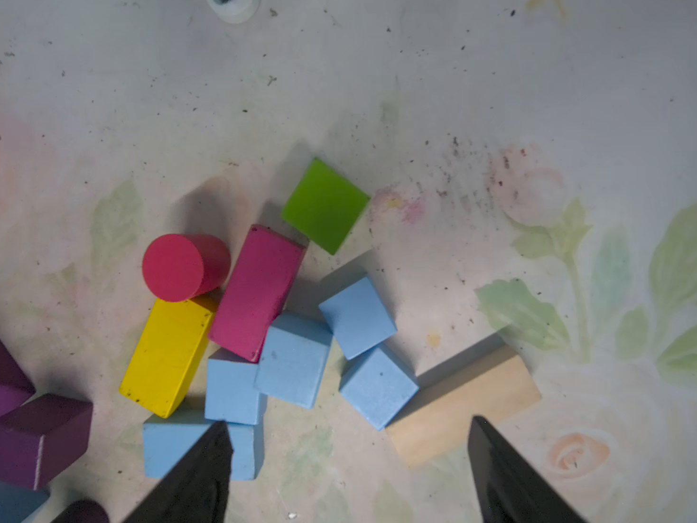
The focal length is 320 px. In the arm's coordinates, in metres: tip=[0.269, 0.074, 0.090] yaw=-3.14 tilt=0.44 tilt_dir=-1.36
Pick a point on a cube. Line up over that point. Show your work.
Cube: pixel (355, 312)
Where the gripper would land: (356, 353)
Offset right in the image ≈ -0.001 m
Offset up in the image ≈ 0.019 m
Image right, in the arm's axes = (cos(yaw), sin(yaw)) = (cos(-3.14), sin(-3.14)) = (-1.000, -0.002)
Image up, in the arm's axes = (-sin(yaw), cos(yaw)) = (0.002, -1.000)
Move = offset right × image right + offset up × image up = -0.001 × (-1.000, -0.002) + 0.019 × (0.002, -1.000) = (0.001, -0.019) m
New position = tip + move = (0.269, 0.074) + (0.001, -0.019) = (0.270, 0.055) m
Distance to move = √(0.001² + (-0.019)²) = 0.019 m
Lined up already (within 0.02 m)? 0.019 < 0.02, so yes
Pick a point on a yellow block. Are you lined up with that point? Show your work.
Yellow block: pixel (171, 346)
Where the gripper would land: (356, 353)
Offset right in the image ≈ -0.095 m
Offset up in the image ≈ 0.000 m
Image right, in the arm's axes = (cos(yaw), sin(yaw)) = (cos(-3.14), sin(-3.14)) = (-1.000, -0.002)
Image up, in the arm's axes = (-sin(yaw), cos(yaw)) = (0.002, -1.000)
Move = offset right × image right + offset up × image up = -0.095 × (-1.000, -0.002) + 0.000 × (0.002, -1.000) = (0.095, 0.000) m
New position = tip + move = (0.269, 0.074) + (0.095, 0.000) = (0.364, 0.074) m
Distance to move = √(0.095² + 0.000²) = 0.095 m
Lined up (within 0.02 m)? 0.095 ≥ 0.02, so no
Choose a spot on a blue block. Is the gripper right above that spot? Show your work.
Blue block: pixel (380, 387)
Where the gripper would land: (356, 353)
Offset right in the image ≈ 0.012 m
Offset up in the image ≈ -0.016 m
Image right, in the arm's axes = (cos(yaw), sin(yaw)) = (cos(-3.14), sin(-3.14)) = (-1.000, -0.002)
Image up, in the arm's axes = (-sin(yaw), cos(yaw)) = (0.002, -1.000)
Move = offset right × image right + offset up × image up = 0.012 × (-1.000, -0.002) + (-0.016) × (0.002, -1.000) = (-0.012, 0.016) m
New position = tip + move = (0.269, 0.074) + (-0.012, 0.016) = (0.257, 0.090) m
Distance to move = √((-0.012)² + 0.016²) = 0.02000 m
Lined up (within 0.02 m)? 0.02000 ≥ 0.02, so no
